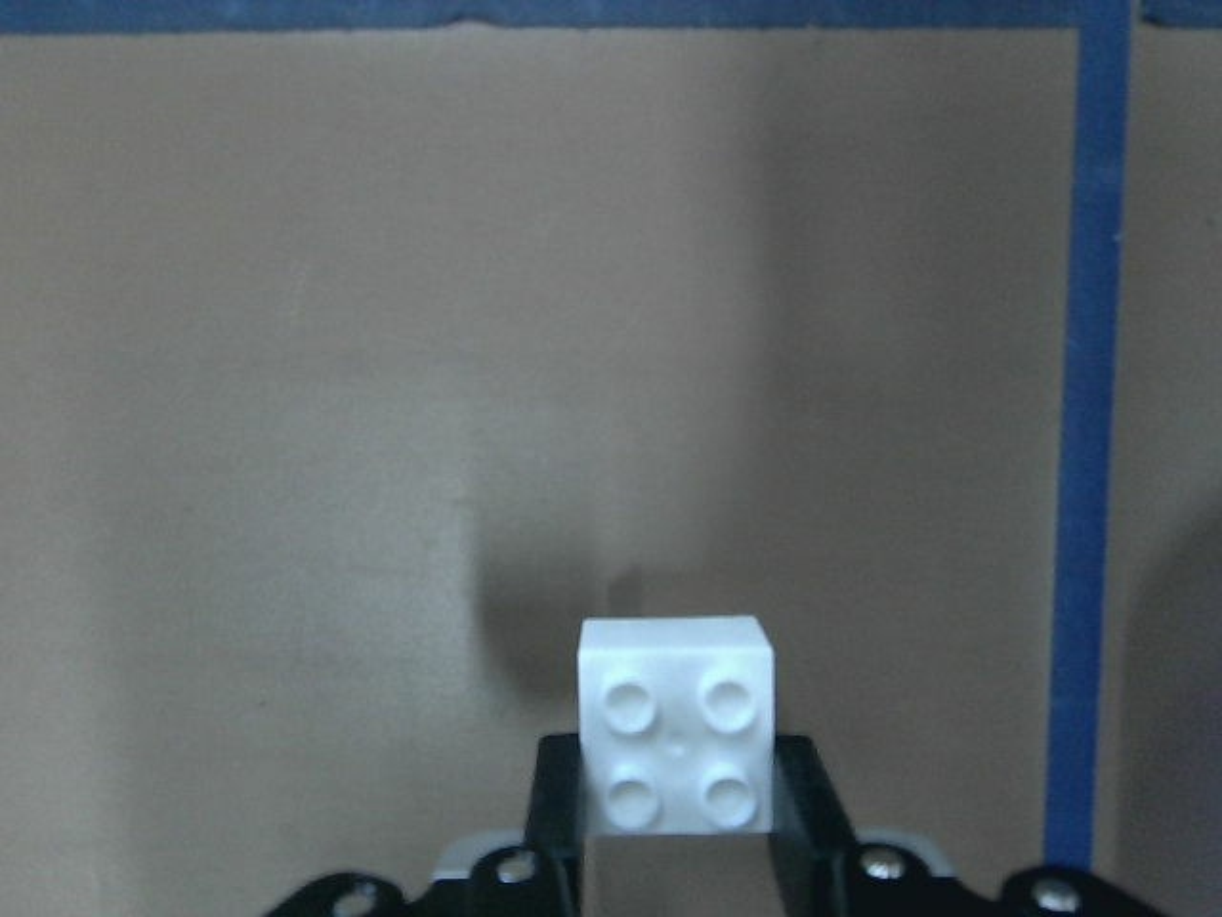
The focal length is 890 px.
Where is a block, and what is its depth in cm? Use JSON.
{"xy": [676, 692], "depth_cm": 13.9}
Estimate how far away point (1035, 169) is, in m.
0.169
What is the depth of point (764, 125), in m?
0.169
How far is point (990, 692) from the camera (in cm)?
17.9
